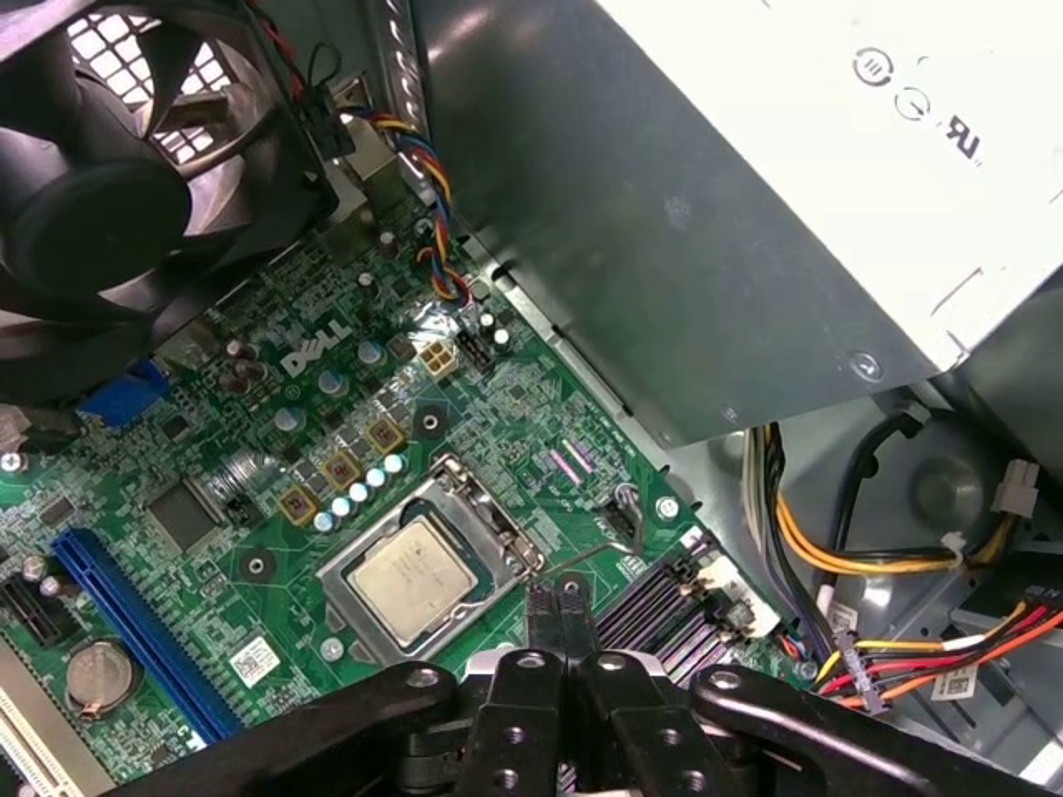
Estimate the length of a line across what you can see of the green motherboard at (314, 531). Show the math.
Real span ≈ 16.1 cm
Edge pixels: (176, 640), (549, 347)
Apparent span = √((549 - 176)² + (640 - 347)²) = 474 px
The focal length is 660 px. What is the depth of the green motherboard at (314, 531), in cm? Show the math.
Distance from the camera = focal length · real span / apparent span = 660 · 16.1 / 474 = 22.4 cm
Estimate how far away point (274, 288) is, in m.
0.234
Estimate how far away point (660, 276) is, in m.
0.149
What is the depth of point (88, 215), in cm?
12.6
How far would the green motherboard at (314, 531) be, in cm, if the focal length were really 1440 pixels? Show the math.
Distance from the camera = focal length · real span / apparent span = 1440 · 16.1 / 474 = 48.9 cm
